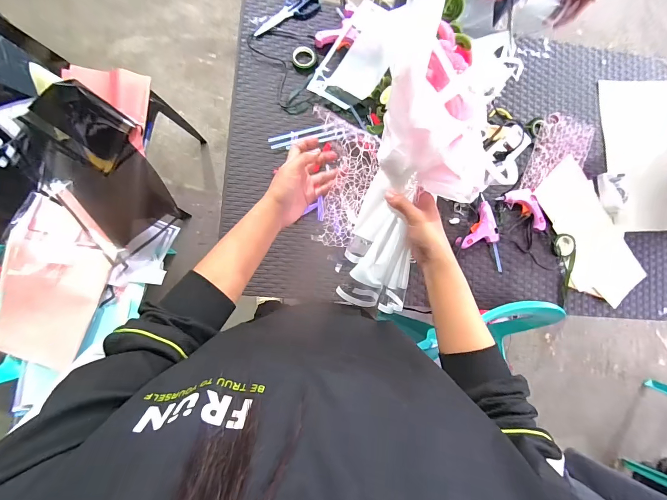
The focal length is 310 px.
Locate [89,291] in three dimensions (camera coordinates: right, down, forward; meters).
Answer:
(-0.804, 0.137, 1.032)

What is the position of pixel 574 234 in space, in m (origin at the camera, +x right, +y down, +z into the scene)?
(0.625, -0.041, 0.811)

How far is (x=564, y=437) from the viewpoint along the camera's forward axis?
1.532 m

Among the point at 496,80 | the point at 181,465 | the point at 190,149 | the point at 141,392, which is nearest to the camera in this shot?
the point at 181,465

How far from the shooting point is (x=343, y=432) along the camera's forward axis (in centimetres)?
20.8

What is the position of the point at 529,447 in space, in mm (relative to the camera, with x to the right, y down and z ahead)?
(182, 184, 290)

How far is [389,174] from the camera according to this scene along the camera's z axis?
1.349 feet

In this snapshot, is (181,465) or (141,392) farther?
(141,392)

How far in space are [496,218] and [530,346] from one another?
3.539 ft

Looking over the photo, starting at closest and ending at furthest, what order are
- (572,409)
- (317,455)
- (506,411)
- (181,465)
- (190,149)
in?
(181,465) < (317,455) < (506,411) < (190,149) < (572,409)

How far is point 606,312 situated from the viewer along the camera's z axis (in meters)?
0.796

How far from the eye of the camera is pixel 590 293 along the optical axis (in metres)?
0.795

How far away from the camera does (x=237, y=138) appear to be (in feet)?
2.355

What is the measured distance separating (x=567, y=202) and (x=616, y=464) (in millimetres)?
1541

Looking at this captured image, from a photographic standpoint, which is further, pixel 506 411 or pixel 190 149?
pixel 190 149

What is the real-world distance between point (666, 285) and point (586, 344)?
921mm

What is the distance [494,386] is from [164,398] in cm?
33.7

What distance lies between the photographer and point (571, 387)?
1559mm

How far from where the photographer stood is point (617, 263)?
830 mm

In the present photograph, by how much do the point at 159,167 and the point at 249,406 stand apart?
1415mm

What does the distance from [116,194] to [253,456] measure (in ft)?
3.406

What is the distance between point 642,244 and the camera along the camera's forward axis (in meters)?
0.834

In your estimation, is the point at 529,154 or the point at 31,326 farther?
the point at 31,326
